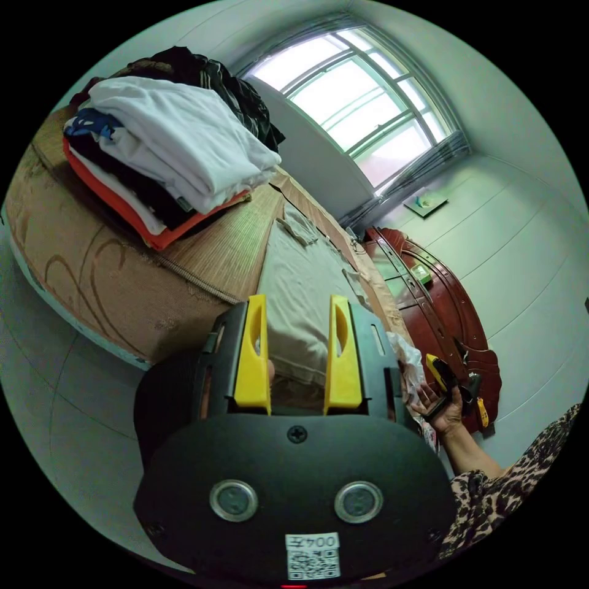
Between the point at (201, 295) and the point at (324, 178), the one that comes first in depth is the point at (201, 295).
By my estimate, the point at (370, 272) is 1526 millimeters from the camera.
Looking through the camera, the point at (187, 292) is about 209 millimeters away.
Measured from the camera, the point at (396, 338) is 778 millimeters away.
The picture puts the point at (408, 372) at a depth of 703 millimeters.
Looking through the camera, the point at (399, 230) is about 2076 millimeters away.
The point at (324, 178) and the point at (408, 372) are 2465 millimeters apart.
